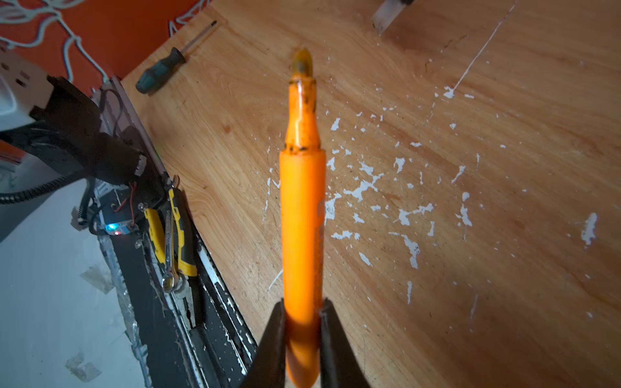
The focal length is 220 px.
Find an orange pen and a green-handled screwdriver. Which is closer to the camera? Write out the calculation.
Orange pen: at (302, 156), depth ≈ 6.1 cm
Green-handled screwdriver: at (158, 73), depth ≈ 42.9 cm
Depths: 6.1 < 42.9
Answer: orange pen
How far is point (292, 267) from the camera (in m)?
0.071
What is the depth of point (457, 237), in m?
0.210
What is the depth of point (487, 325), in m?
0.182
